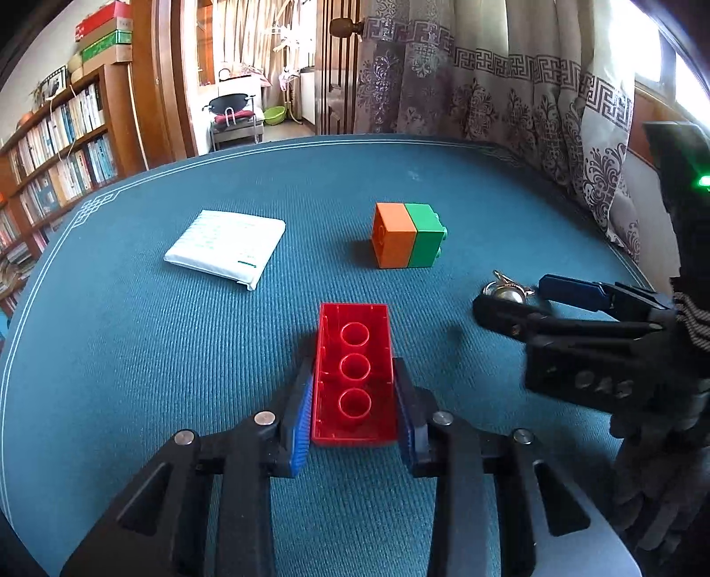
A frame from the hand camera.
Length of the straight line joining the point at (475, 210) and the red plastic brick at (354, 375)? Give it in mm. 206
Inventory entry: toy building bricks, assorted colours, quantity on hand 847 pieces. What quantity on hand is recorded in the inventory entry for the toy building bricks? 847 pieces
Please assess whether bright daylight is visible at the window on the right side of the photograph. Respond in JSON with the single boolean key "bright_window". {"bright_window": true}
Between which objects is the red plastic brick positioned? Between the two gripper jaws
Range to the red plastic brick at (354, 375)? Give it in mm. 113
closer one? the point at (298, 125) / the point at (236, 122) point at (236, 122)
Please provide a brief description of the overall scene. A robotic gripper is operating above a blue-green ribbed surface on which several small items rest, including toy bricks and a white packet. A second dark mechanical device is visible on the right. The background contains bookshelves, a curtain and a doorway leading to another room.
